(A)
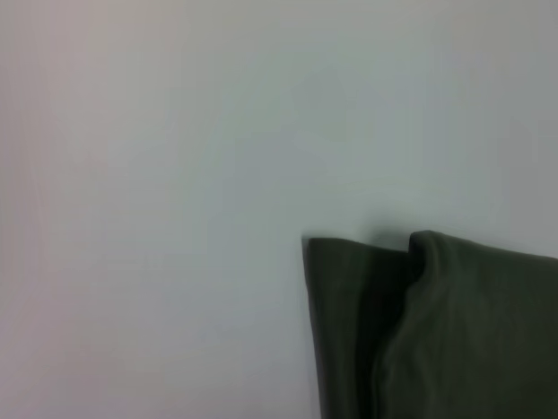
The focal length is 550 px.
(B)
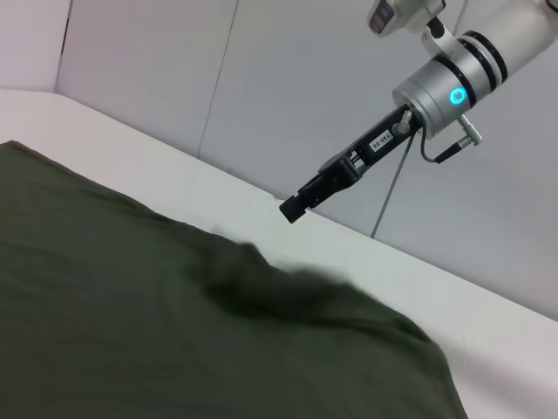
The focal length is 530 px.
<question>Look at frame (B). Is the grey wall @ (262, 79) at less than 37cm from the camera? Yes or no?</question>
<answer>no</answer>
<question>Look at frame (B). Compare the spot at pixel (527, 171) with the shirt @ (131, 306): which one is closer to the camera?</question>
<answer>the shirt @ (131, 306)</answer>
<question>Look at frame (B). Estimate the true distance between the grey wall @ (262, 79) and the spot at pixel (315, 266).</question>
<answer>~38.9cm</answer>
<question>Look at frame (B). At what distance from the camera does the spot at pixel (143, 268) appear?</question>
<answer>~54.3cm</answer>
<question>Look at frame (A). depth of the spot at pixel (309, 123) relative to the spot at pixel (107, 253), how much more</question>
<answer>~6.1cm</answer>
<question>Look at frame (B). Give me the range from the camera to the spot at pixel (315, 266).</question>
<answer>~70.1cm</answer>
